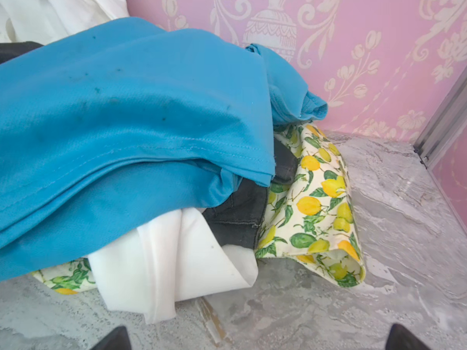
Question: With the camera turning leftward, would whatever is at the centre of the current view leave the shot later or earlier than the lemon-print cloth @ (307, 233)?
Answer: later

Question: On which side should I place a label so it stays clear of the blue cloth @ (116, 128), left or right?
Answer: right

